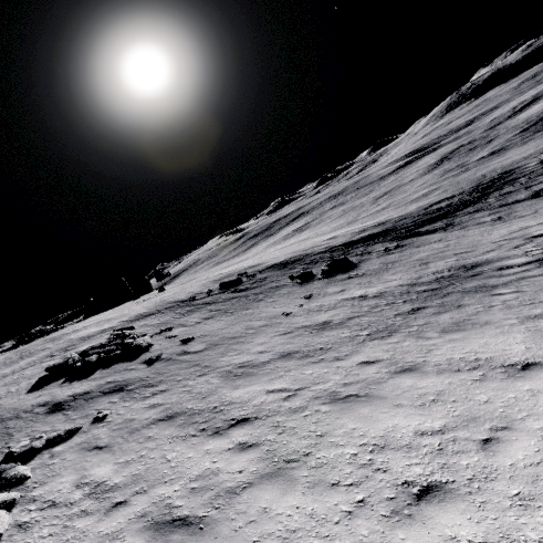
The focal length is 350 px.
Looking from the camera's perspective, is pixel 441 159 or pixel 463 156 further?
pixel 441 159

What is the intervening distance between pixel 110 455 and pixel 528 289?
13413mm

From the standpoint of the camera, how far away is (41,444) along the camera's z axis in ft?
27.9

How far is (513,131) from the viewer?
181ft

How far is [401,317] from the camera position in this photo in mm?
12719

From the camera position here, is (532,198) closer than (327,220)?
Yes

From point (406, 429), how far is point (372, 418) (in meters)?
0.71

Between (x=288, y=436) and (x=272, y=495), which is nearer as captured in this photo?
(x=272, y=495)

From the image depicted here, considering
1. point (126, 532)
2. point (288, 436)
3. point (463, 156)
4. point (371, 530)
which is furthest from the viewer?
point (463, 156)

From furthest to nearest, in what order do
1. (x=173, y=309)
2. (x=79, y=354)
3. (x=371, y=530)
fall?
(x=173, y=309), (x=79, y=354), (x=371, y=530)

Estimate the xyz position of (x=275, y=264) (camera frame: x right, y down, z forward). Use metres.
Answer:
(0.29, -0.49, 31.83)

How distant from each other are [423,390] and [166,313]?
1983cm

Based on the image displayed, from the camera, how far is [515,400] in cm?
633

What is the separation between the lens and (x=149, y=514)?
5.27 metres

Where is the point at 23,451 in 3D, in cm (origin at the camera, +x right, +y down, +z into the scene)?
(-626, 457, 823)

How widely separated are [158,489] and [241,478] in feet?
5.03

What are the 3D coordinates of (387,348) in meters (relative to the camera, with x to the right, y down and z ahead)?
(3.22, 2.21, 10.15)

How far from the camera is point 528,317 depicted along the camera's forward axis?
32.9 ft

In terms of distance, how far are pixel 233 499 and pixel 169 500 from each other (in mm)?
1161

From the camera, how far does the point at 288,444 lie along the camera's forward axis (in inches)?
254

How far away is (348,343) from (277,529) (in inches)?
289

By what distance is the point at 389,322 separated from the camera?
1258cm

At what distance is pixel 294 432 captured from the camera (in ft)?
22.3
